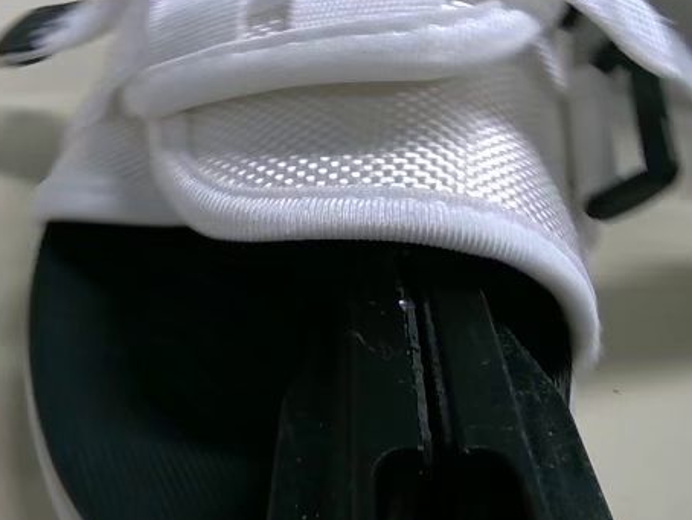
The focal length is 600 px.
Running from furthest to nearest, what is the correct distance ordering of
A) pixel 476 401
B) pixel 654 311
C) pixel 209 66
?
pixel 654 311, pixel 209 66, pixel 476 401

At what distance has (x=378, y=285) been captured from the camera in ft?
0.24

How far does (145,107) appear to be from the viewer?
0.290 ft

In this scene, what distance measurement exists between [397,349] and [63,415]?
0.06 meters

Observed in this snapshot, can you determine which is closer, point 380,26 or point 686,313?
point 380,26

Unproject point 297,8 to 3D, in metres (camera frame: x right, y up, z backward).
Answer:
(-0.006, 0.034, -0.080)

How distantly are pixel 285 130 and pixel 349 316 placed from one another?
2.7 cm

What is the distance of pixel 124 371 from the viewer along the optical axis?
0.328 ft

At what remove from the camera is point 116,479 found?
8.9 centimetres

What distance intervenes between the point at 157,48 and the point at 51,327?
0.163 ft

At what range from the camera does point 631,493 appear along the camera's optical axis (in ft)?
0.32

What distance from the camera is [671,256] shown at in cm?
12.9

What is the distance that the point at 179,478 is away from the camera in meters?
0.09

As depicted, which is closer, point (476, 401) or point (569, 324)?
point (476, 401)

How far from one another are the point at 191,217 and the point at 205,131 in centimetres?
1.3

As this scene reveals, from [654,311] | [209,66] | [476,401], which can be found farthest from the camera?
[654,311]

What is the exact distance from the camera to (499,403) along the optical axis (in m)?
0.06

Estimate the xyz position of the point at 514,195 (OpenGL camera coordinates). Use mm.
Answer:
(21, 8, -76)

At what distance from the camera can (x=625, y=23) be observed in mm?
84

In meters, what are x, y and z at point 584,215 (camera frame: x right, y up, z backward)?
(0.039, 0.007, -0.098)

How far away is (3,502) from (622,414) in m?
0.10
